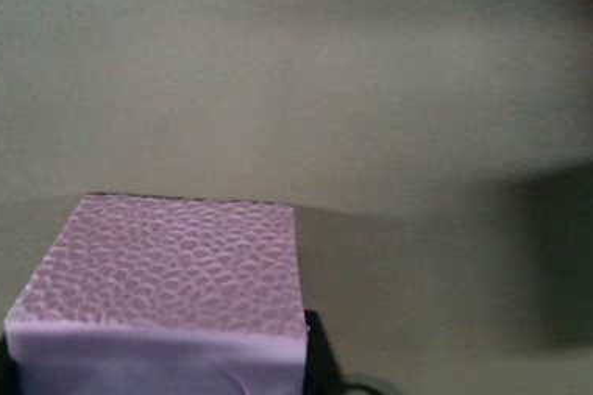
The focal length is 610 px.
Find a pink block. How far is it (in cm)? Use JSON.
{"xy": [156, 330], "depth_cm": 12.4}
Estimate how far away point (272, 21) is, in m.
0.156
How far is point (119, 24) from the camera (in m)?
0.161
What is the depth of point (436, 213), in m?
0.169
